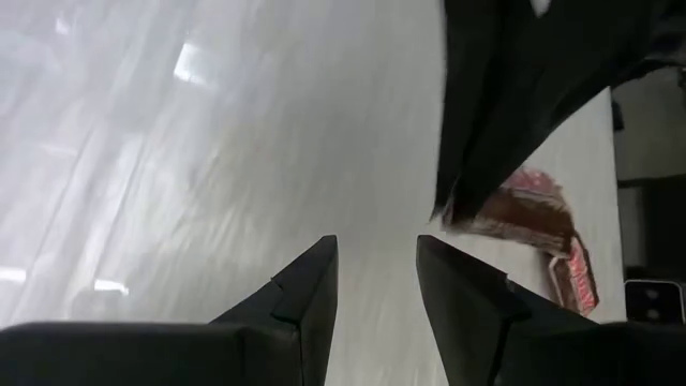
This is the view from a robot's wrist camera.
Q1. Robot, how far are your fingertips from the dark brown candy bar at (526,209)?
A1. About 2.4 inches

